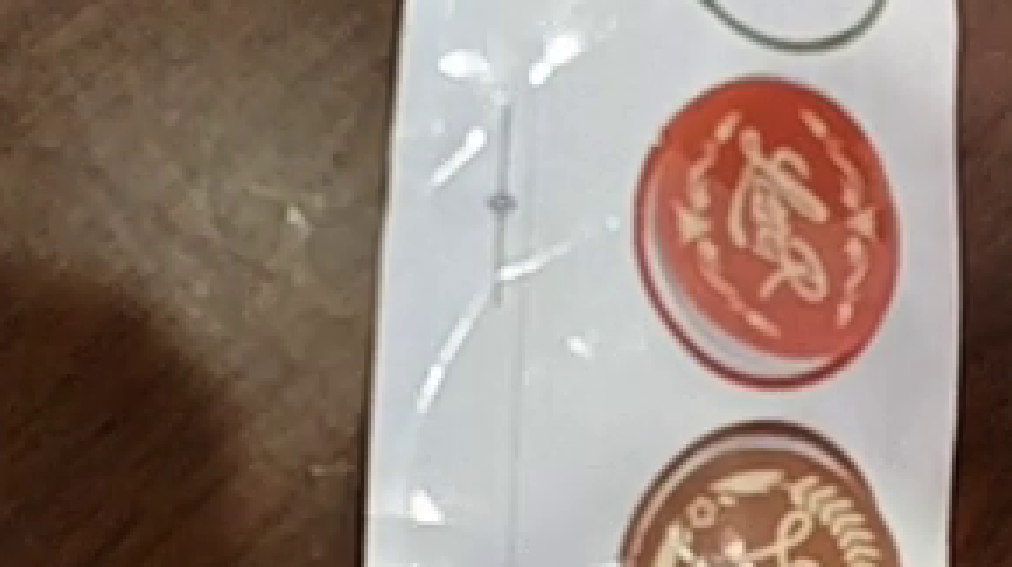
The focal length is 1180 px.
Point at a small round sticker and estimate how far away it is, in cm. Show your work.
Location: (768, 208)
Endpoints: (729, 84), (804, 383)
Span in pixels = √((804 - 729)² + (383 - 84)²) = 308 px
Actual span ≈ 3.3 cm
Distance = focal length · actual span / span in pixels = 1180 · 3.3 / 308 = 12.6 cm
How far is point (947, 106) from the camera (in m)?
0.137
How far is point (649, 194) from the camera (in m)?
0.120
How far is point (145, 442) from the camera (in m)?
0.099
